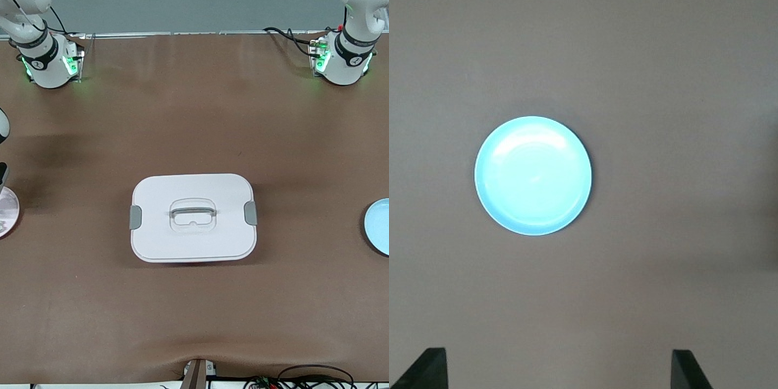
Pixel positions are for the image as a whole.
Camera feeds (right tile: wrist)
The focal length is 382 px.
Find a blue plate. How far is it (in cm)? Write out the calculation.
Location: (532, 175)
Endpoints: (534, 116), (534, 235)
Size in the image = 235 - 116 = 119 px
Physical size ~ 18.6 cm
Depth = focal length * physical size / size in the image = 382 * 18.6 / 119 = 59.7 cm
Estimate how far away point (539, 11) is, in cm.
57.1
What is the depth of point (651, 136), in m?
0.59
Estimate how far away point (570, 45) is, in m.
0.58
